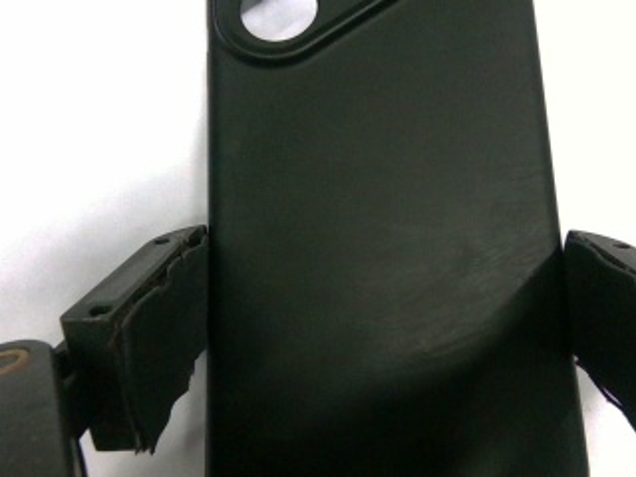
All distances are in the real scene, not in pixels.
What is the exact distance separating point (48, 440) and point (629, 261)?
8.7cm

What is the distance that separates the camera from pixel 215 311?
3.56 inches

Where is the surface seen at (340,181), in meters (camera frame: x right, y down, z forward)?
(0.005, -0.012, 0.091)

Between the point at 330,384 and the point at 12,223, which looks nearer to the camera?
the point at 330,384

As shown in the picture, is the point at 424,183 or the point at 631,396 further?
the point at 424,183

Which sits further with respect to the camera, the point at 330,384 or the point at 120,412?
the point at 330,384

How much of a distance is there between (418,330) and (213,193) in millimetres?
51

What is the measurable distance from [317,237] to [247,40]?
4.7 cm

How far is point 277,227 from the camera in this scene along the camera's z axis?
0.299 ft

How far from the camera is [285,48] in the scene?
0.314 feet

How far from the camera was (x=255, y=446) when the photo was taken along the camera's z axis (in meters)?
0.085

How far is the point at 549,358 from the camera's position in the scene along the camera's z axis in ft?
0.269

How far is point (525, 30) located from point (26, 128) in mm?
119

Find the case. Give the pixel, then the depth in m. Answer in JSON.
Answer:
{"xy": [380, 247], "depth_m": 0.088}

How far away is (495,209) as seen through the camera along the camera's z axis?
0.087 m

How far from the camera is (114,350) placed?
0.062 meters

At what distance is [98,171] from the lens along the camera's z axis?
0.348 feet

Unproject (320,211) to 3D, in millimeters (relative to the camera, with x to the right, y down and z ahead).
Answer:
(1, -6, 91)
